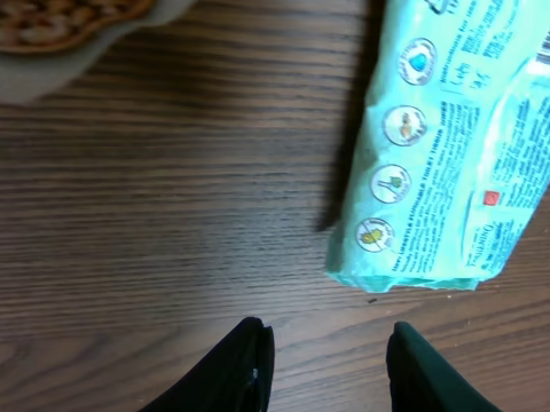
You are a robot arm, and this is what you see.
What's the left/right, up/down, in/out move that gets the jaws onto the mint-green foil packet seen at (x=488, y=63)? Measure in centimeters. Number only. Use signs: + is right and up and forward.
Answer:
[+5, +6, +5]
